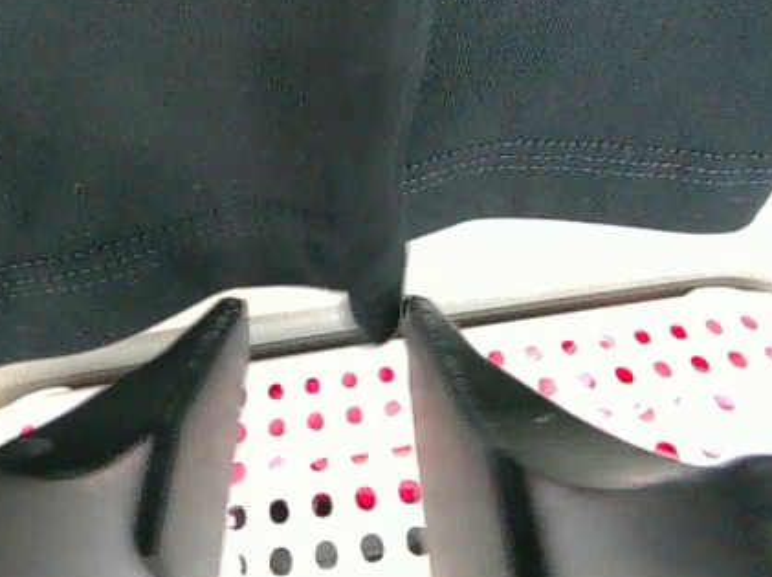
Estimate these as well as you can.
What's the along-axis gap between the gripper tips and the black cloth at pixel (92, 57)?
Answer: 8 millimetres
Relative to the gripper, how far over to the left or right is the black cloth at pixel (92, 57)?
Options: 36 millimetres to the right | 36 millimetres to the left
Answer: 36 millimetres to the left
